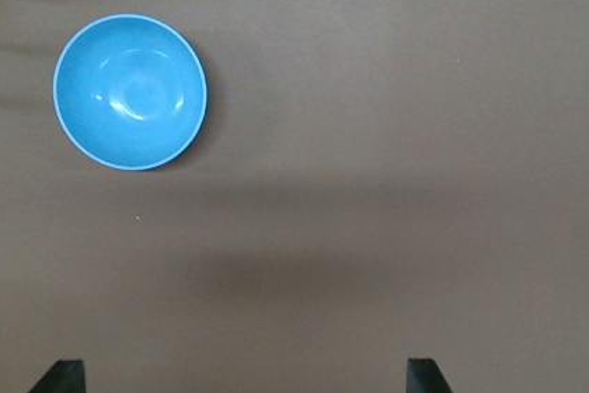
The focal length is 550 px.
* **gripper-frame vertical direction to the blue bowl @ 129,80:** up
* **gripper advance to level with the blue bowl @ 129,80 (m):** 0.355
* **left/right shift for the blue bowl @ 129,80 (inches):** 5.3 left
